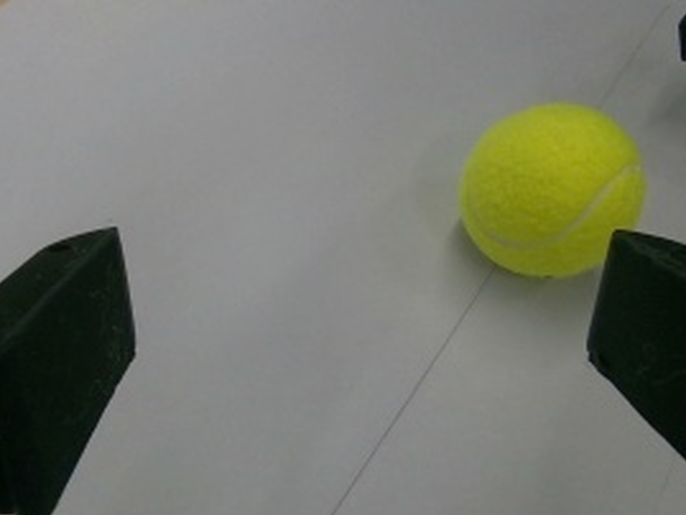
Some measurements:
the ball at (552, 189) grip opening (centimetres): 6.4
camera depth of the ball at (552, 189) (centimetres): 18.8
